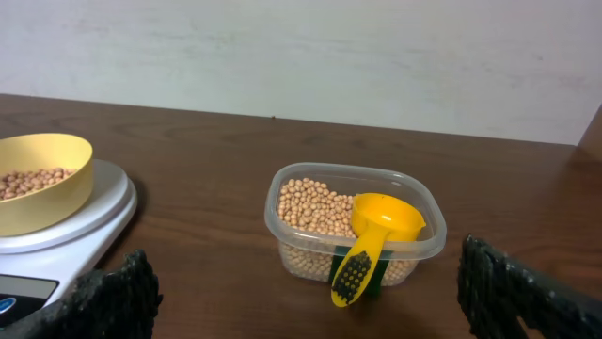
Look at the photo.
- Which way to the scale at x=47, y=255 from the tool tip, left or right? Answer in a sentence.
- I'm going with left.
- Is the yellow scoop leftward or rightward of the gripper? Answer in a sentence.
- Pretty sure it's right.
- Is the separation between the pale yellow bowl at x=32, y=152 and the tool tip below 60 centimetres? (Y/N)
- Y
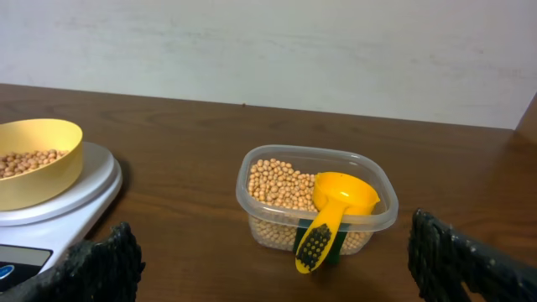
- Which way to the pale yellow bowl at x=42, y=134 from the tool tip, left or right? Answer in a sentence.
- I'm going with left.
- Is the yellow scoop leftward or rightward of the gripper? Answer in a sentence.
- Pretty sure it's right.
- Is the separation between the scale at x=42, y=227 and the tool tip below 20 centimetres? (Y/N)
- N
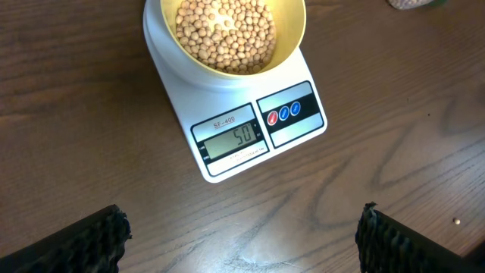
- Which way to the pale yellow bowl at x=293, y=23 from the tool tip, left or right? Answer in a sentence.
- I'm going with right.
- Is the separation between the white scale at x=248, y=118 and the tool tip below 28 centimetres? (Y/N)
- Y
